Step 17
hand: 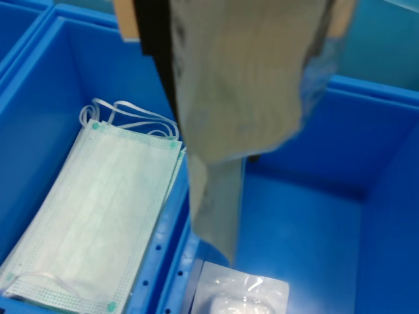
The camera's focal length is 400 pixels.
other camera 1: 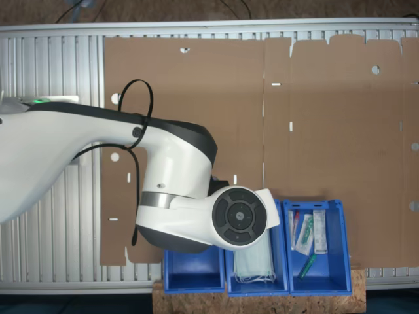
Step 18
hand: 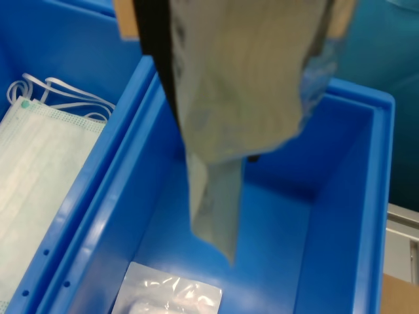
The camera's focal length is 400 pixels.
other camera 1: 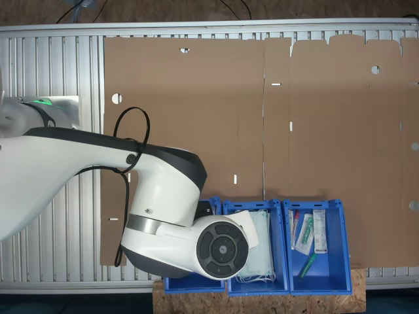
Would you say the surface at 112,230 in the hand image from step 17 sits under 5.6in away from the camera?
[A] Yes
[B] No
[B] No
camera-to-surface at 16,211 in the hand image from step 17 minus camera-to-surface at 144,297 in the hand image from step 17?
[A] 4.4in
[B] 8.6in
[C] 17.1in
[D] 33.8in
[A] 4.4in
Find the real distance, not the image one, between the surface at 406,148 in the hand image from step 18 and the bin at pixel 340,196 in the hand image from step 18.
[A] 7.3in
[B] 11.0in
[B] 11.0in
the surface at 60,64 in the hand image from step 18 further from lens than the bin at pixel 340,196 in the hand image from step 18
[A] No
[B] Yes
[B] Yes
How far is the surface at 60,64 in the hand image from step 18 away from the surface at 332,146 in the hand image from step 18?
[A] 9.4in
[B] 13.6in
[A] 9.4in
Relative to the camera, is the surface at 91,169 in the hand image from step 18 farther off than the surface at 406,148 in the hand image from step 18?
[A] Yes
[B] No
[B] No
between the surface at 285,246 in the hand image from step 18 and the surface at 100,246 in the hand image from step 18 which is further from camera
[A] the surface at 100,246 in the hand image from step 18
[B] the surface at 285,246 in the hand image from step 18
[B] the surface at 285,246 in the hand image from step 18
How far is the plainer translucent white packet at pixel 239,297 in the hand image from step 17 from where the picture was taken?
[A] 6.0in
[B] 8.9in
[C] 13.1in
[C] 13.1in
